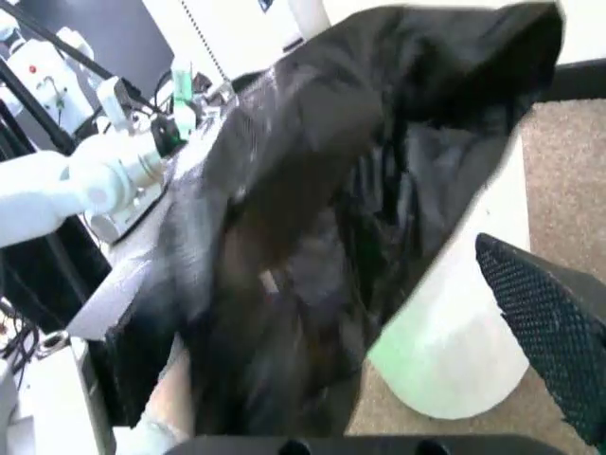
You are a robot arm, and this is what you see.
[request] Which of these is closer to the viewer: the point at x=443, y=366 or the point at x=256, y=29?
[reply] point at x=443, y=366
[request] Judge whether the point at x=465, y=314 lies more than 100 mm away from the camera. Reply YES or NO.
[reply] YES
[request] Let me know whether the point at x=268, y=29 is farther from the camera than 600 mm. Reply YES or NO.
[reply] YES
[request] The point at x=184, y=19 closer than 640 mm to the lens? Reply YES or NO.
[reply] NO
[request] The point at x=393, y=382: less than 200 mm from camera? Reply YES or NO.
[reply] NO
